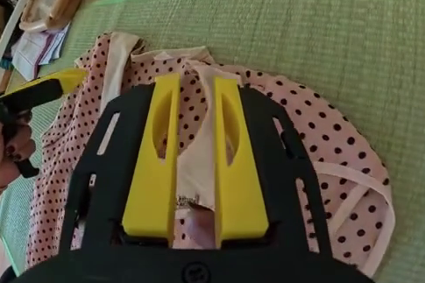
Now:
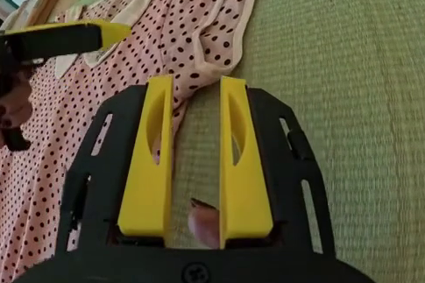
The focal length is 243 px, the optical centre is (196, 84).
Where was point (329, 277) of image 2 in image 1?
on the gripper
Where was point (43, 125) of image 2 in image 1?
hidden
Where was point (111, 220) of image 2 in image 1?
on the gripper
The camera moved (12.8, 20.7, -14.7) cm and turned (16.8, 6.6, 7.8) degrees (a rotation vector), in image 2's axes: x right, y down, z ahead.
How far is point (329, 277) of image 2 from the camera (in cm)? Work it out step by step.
Match in image 1: it moves with the camera, so can't triangulate
Depth by eye: about 4.1 cm
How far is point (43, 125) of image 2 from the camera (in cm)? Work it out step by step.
Match in image 1: hidden, so can't triangulate
Depth by eye: about 37.9 cm
